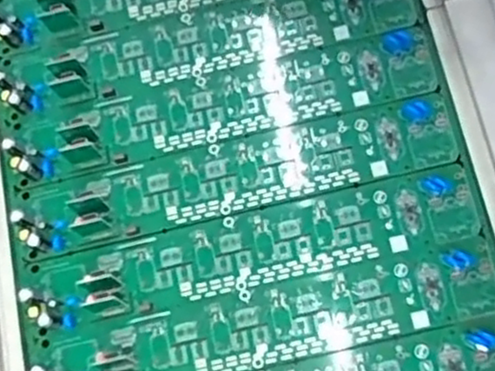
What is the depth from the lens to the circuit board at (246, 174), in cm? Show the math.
Opposite edges: (40, 218), (454, 125)
Actual size parallel to the image plane ≈ 26.2 cm
Size in the image = sqrt((454 - 40)^2 + (218 - 125)^2) = 424 px
Focal length ≈ 680 px
Depth = focal length * actual size / size in the image = 680 * 26.2 / 424 = 42.0 cm
